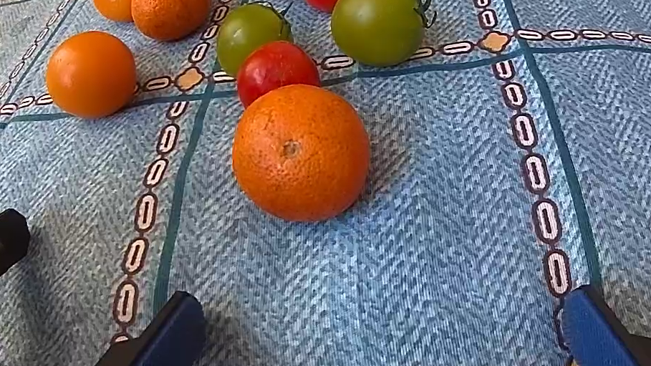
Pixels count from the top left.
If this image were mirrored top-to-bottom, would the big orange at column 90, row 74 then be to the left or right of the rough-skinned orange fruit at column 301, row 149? left
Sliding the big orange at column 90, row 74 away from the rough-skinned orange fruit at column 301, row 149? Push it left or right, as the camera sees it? left
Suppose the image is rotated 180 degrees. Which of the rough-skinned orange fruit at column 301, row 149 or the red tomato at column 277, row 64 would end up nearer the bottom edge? the red tomato
